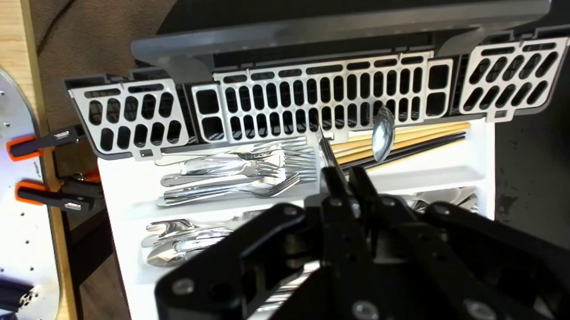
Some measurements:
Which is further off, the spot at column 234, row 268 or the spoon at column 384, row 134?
The spoon at column 384, row 134.
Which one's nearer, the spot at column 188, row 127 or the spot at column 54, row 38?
The spot at column 188, row 127.
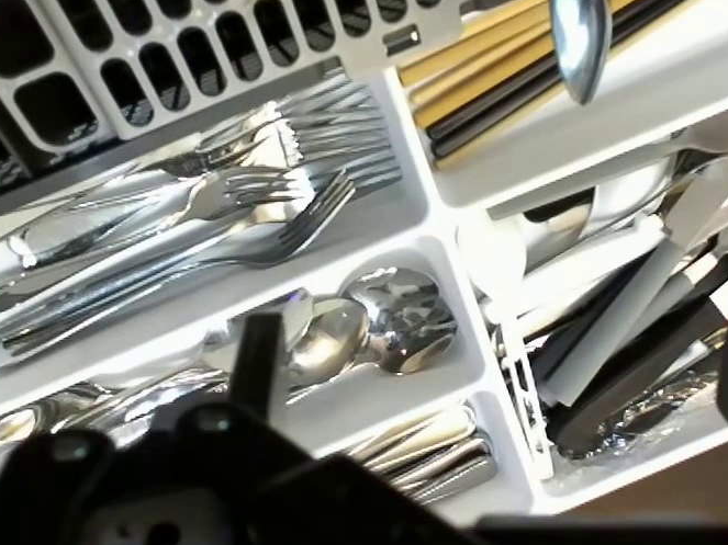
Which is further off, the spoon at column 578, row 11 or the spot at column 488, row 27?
The spot at column 488, row 27.
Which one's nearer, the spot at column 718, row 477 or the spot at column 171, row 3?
The spot at column 171, row 3.
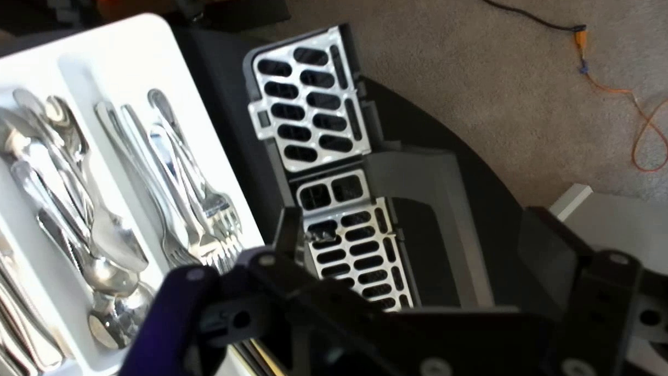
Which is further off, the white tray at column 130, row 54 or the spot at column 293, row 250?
The white tray at column 130, row 54.
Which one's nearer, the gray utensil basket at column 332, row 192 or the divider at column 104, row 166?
The gray utensil basket.
